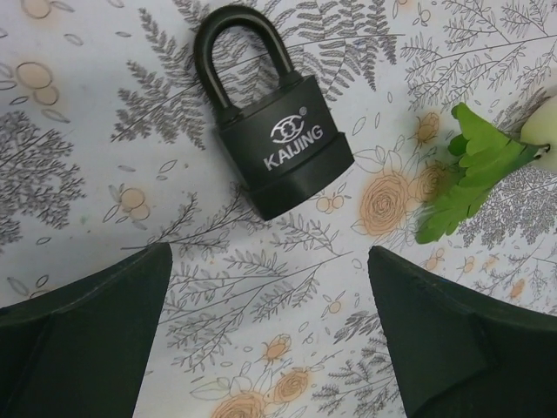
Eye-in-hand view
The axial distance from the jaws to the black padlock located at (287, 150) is 37 mm.
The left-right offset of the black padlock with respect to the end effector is 8 mm to the right.
